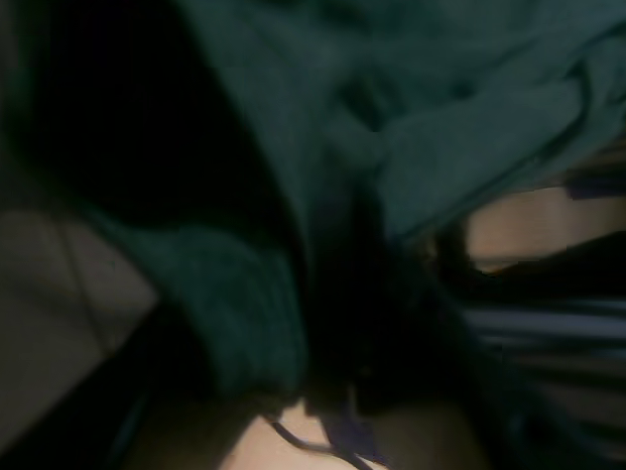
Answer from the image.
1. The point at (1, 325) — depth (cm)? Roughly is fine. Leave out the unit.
13
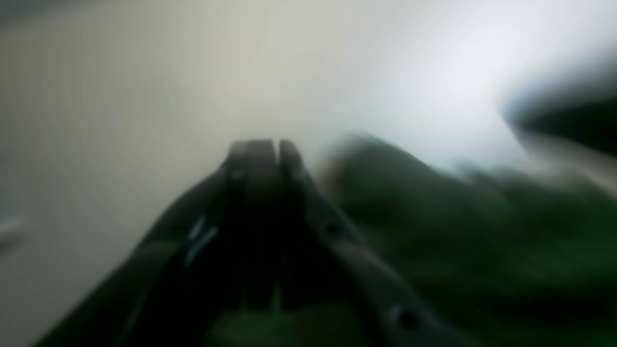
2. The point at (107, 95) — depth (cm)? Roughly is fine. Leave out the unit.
30
